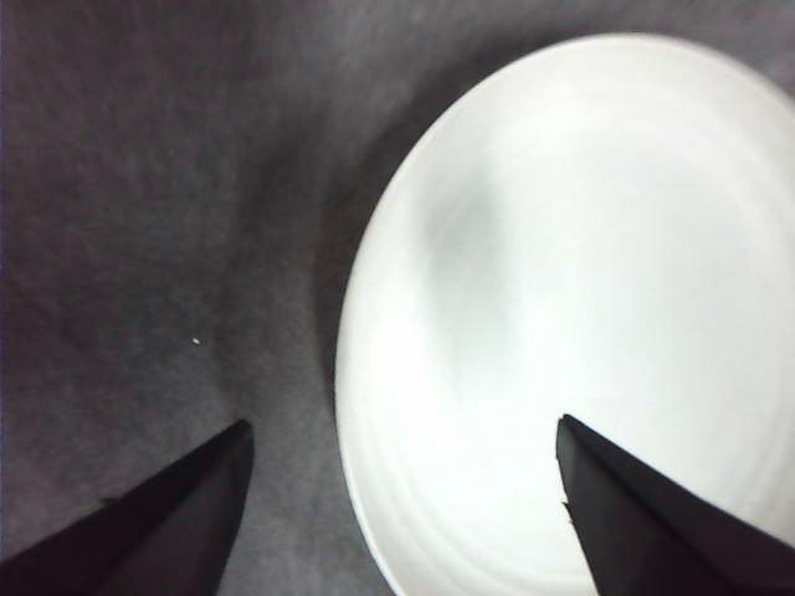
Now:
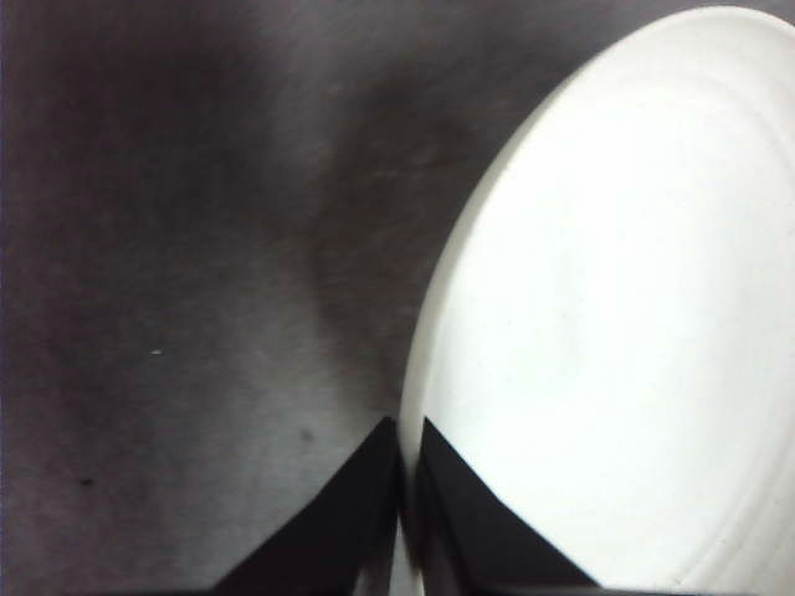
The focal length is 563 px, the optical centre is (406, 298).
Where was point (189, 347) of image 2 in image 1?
[236, 335]
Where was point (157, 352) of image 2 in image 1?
[196, 341]
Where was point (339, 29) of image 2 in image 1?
out of view
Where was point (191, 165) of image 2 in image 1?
[244, 103]
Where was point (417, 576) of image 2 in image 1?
on the gripper
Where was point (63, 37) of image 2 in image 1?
out of view
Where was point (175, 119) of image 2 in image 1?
[226, 41]
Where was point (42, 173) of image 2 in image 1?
[55, 104]
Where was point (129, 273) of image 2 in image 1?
[164, 240]
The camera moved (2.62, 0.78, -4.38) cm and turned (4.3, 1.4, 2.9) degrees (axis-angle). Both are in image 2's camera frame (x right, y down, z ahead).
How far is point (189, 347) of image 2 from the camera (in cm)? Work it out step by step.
Match in image 1: (236, 335)
Lens distortion: small
Without the rotation = (236, 335) rotated by (-4.3, -1.4, -2.9) degrees = (223, 387)
Disparity in y = 387 - 347 = 40 px
Pixels from centre = 387 - 298 = 89 px
Depth = (focal length · move down - pixels from centre · move ahead) / disparity = (563 · 0.78 - 89 · (-4.38)) / 40 = (439.14 - (-389.82)) / 40 = 828.96 / 40 = 20.7 cm
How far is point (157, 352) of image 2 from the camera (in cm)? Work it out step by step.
Match in image 1: (196, 341)
Lens distortion: small
Without the rotation = (196, 341) rotated by (-4.3, -1.4, -2.9) degrees = (182, 396)
Disparity in y = 396 - 352 = 44 px
Pixels from centre = 396 - 298 = 98 px
Depth = (focal length · move down - pixels from centre · move ahead) / disparity = (563 · 0.78 - 98 · (-4.38)) / 44 = (439.14 - (-429.24)) / 44 = 868.38 / 44 = 19.7 cm
